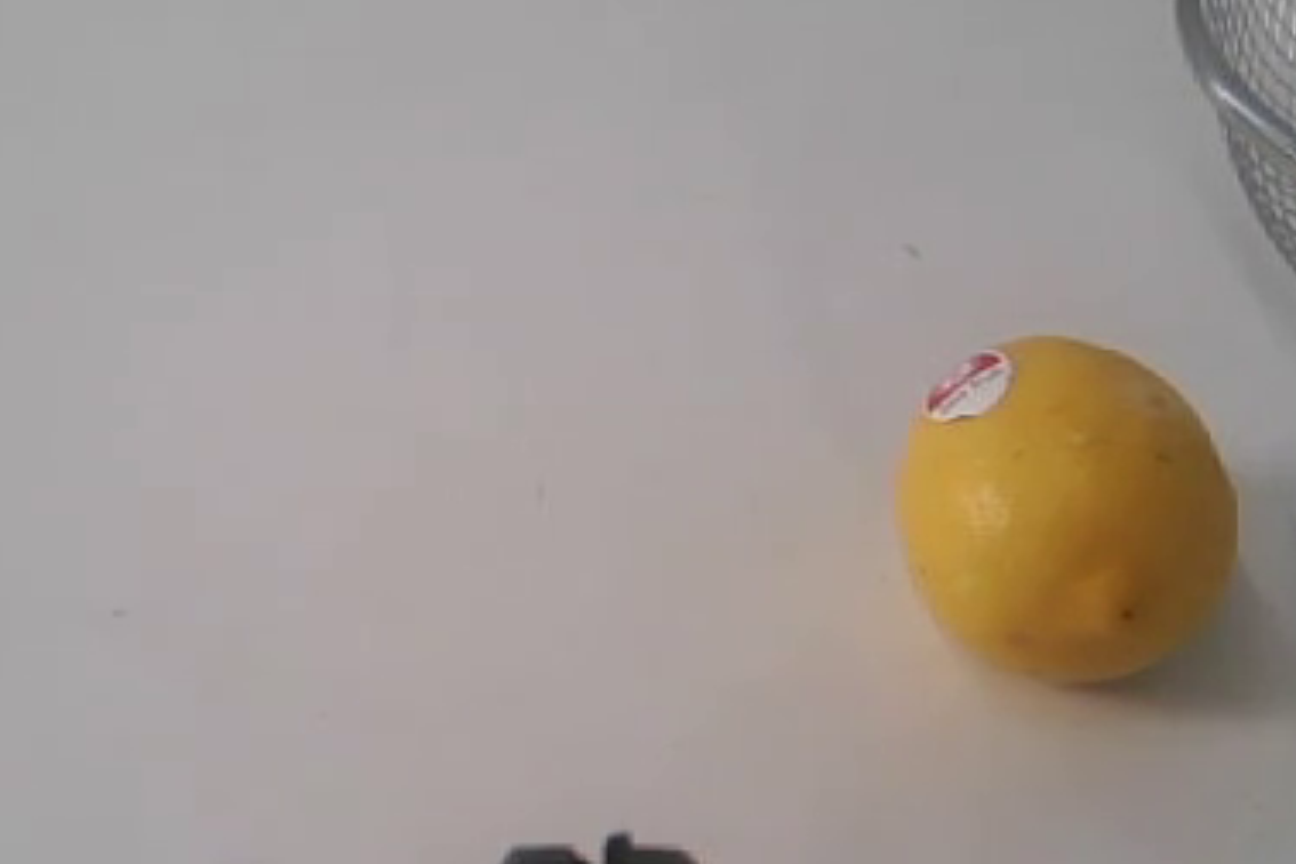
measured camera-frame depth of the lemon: 0.268 m
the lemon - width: 0.054 m
